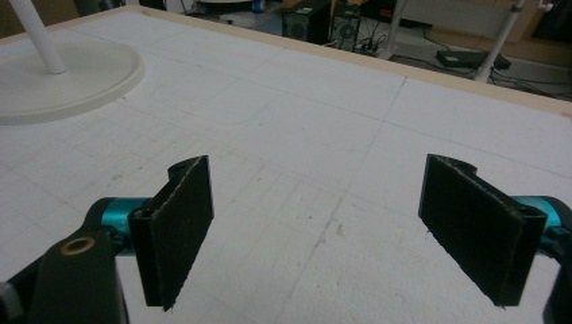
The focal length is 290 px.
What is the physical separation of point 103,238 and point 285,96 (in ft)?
1.074

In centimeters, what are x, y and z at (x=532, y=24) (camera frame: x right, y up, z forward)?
(171.8, 95.1, 203.2)

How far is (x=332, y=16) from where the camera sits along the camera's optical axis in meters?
1.701

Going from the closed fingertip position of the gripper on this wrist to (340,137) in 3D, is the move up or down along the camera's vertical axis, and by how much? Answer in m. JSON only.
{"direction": "up", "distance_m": 0.032}

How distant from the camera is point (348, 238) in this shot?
220 millimetres

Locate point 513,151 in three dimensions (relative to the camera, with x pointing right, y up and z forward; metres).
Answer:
(0.235, 0.010, 0.301)

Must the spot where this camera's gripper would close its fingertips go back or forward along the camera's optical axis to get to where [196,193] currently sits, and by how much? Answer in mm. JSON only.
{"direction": "back", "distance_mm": 22}

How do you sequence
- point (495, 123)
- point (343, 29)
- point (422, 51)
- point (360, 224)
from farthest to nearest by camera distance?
1. point (422, 51)
2. point (343, 29)
3. point (495, 123)
4. point (360, 224)

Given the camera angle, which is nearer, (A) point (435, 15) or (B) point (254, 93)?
(B) point (254, 93)

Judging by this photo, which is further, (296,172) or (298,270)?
(296,172)

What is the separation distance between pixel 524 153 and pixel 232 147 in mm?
299

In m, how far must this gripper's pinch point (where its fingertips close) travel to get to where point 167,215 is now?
0.056

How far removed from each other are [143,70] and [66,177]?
7.92 inches

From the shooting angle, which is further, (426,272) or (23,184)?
(23,184)

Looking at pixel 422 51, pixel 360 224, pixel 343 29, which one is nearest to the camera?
pixel 360 224

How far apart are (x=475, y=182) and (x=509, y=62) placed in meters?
2.499

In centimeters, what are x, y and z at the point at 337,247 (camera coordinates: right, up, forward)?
(3.8, -6.3, 21.4)

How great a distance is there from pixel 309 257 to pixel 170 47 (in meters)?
0.429

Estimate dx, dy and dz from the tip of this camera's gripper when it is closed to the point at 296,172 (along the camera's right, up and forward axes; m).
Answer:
(0.001, -0.003, 0.159)

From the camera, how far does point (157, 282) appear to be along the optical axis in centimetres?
6.7

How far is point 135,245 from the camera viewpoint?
0.214ft

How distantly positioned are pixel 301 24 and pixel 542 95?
1488mm

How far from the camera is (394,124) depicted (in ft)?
1.087

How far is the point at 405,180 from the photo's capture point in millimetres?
267

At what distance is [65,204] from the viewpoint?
0.237 meters

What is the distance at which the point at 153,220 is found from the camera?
0.065m

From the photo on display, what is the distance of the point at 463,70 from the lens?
6.351 ft
